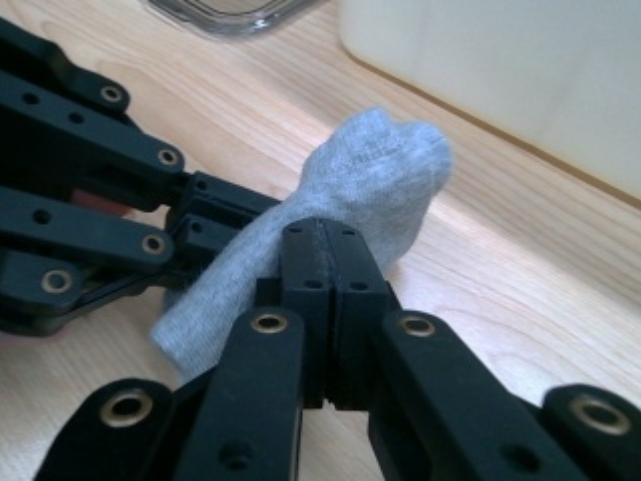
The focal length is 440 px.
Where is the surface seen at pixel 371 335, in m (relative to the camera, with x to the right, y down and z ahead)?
(0.008, 0.016, 0.073)

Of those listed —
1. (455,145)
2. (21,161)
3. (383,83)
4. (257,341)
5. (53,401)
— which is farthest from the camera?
(383,83)

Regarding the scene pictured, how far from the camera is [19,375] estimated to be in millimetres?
128

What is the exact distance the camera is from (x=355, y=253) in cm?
8.2

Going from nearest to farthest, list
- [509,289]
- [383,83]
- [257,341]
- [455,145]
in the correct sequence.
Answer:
[257,341]
[509,289]
[455,145]
[383,83]

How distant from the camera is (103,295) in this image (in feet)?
0.299

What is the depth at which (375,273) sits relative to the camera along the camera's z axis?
0.253 ft

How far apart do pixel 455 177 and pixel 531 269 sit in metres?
0.045

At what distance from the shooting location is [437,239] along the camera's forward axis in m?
0.159

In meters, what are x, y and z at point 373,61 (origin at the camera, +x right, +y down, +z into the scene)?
(0.024, -0.083, 0.204)

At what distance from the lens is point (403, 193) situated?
0.313 ft

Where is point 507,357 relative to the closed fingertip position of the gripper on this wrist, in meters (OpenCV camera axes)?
(0.058, 0.029, 0.024)

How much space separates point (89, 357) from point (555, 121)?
7.08 inches

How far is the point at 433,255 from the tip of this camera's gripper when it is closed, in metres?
0.059

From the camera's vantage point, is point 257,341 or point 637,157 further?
point 637,157

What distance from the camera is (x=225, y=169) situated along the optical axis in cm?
17.6

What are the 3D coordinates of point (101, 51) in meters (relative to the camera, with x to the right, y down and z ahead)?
(-0.116, -0.100, 0.219)

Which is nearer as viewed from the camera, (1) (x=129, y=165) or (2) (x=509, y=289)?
(1) (x=129, y=165)

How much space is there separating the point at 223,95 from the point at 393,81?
8.0 centimetres

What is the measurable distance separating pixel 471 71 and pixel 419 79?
0.025m

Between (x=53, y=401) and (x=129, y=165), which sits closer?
(x=129, y=165)

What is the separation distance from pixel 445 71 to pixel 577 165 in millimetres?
62

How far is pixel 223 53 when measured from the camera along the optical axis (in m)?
0.219

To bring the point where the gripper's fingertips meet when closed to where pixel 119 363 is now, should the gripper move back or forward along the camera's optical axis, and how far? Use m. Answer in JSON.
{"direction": "forward", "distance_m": 0.019}

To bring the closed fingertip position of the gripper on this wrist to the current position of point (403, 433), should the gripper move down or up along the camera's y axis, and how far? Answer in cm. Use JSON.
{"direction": "down", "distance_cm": 2.2}

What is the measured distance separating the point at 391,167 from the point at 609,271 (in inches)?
4.15

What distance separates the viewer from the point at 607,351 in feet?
0.455
